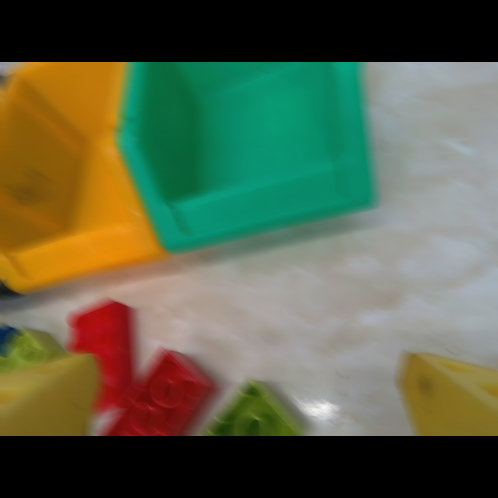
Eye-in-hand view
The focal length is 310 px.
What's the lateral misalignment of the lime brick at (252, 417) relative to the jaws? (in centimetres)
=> Right by 0.1 cm.
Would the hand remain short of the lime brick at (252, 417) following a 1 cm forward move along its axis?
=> Yes.
